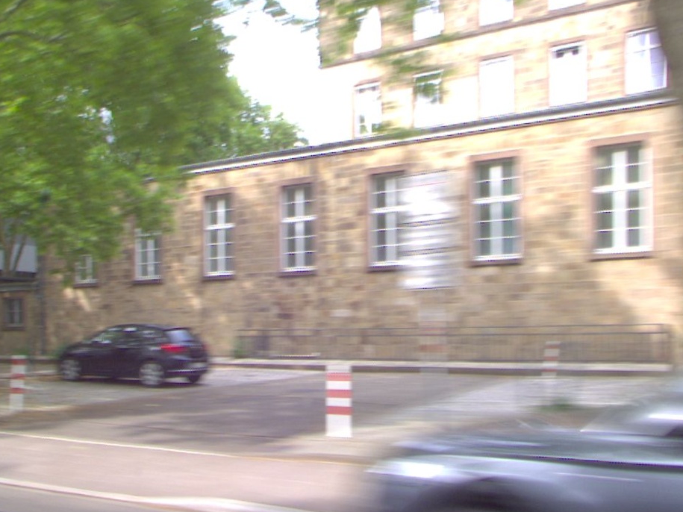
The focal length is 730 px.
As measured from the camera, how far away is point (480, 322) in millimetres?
23570

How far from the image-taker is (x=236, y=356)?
25.1 m

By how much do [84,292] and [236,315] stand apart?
8317mm

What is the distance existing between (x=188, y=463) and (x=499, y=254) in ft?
55.2

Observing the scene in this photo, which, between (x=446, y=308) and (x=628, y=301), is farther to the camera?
(x=446, y=308)

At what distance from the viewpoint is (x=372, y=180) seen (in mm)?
25834

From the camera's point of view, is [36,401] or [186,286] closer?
[36,401]

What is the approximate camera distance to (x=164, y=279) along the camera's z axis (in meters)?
29.4

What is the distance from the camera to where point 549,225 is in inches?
900

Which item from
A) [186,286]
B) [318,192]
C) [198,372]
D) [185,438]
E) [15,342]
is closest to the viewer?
[185,438]

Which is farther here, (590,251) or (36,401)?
(590,251)

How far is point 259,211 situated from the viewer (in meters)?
27.7

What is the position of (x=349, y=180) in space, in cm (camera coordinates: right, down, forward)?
(23, -249, 2605)

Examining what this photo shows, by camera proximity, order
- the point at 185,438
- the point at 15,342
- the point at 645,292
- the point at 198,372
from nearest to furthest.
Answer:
the point at 185,438 < the point at 198,372 < the point at 645,292 < the point at 15,342

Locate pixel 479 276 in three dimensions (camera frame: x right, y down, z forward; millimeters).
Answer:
(4337, 662, 23684)

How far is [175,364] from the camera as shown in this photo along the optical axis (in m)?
16.8

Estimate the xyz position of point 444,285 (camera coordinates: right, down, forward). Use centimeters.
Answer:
(124, 35, 905)

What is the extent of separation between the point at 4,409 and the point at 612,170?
17.8 metres

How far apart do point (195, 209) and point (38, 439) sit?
1929 centimetres

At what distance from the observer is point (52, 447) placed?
970 centimetres

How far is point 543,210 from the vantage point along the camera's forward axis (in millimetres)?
23001

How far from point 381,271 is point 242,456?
54.3 ft

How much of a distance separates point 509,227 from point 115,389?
13.4 meters
